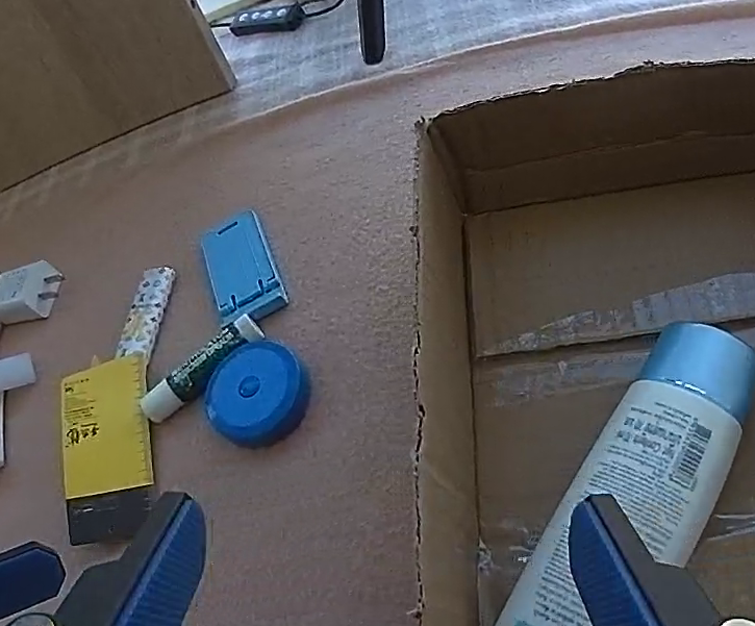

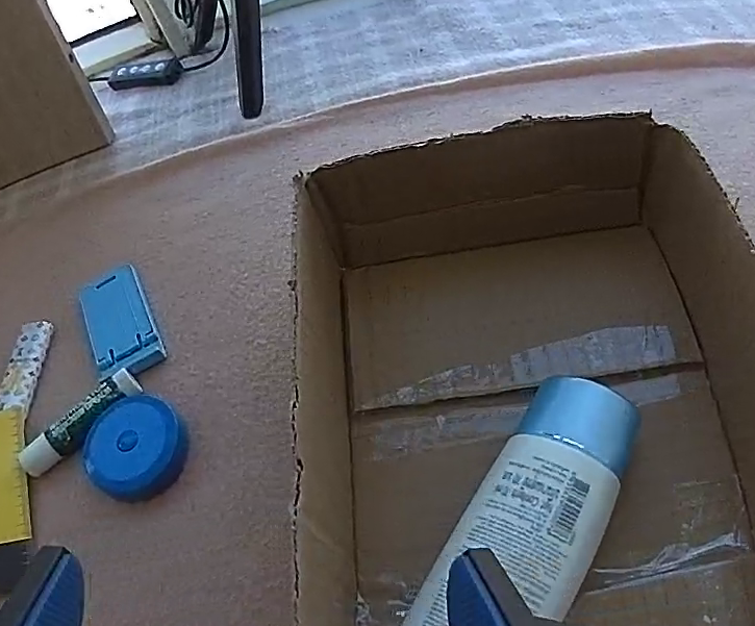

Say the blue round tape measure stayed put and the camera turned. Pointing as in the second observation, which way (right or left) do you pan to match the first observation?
left

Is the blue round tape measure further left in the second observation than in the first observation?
yes

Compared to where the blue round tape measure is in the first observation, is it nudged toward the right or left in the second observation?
left

